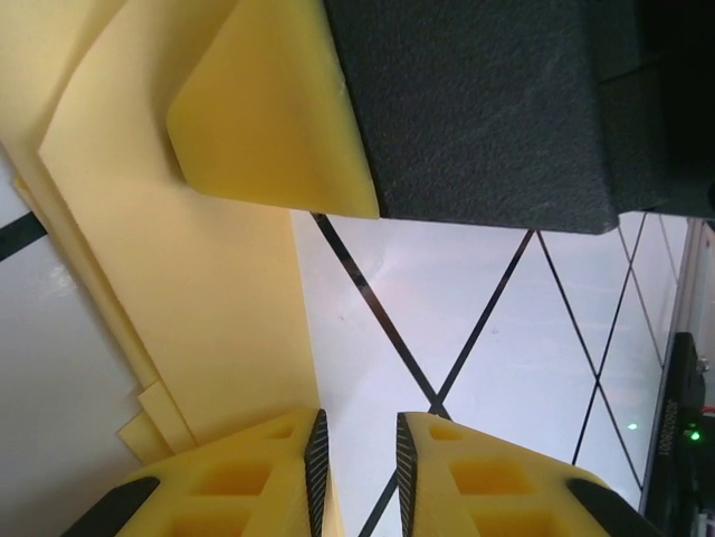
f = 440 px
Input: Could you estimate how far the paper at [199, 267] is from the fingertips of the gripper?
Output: It's 4.8 centimetres.
